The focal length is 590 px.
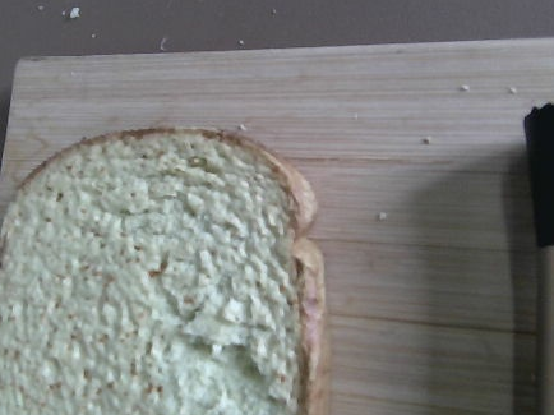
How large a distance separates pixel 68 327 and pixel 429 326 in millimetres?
109

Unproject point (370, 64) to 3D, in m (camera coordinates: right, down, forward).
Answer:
(0.030, -0.046, 0.192)

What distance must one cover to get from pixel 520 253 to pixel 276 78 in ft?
0.306

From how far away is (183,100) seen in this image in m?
0.205

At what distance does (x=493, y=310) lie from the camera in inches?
6.73

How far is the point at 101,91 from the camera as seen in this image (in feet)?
0.700

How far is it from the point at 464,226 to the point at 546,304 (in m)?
0.034

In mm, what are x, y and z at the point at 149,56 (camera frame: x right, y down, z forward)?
(-46, -54, 211)

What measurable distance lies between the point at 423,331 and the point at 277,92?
8.9 cm

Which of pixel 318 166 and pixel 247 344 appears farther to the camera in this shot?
pixel 318 166

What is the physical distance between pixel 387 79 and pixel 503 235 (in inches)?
2.34

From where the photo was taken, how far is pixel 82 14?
0.793 feet

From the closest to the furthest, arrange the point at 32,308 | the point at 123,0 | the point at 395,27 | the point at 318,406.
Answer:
1. the point at 318,406
2. the point at 32,308
3. the point at 395,27
4. the point at 123,0

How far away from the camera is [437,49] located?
0.617 feet

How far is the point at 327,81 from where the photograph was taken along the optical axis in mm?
194

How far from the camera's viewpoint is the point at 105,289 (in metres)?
0.179

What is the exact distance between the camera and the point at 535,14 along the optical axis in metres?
0.198

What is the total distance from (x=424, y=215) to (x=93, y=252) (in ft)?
0.335

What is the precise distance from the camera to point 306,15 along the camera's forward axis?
217 mm

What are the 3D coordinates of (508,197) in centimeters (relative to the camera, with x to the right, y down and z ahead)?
(6.7, -0.3, 17.5)

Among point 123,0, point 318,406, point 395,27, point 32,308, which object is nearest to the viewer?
point 318,406

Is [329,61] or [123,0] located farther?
[123,0]
